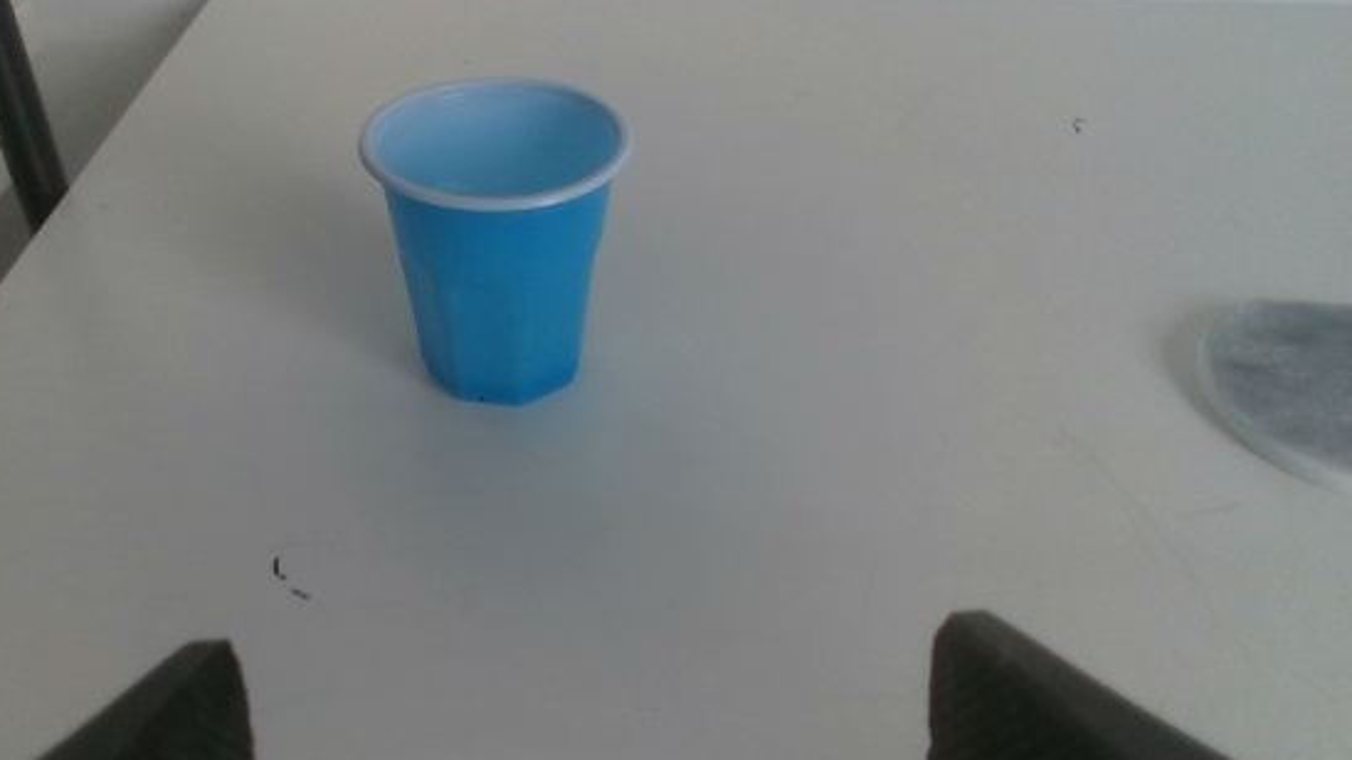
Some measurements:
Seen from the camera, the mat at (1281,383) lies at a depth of 0.344 metres.
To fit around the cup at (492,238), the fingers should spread 0.060 metres.
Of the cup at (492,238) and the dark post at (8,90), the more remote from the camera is the dark post.
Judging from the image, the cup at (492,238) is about 0.095 metres long.
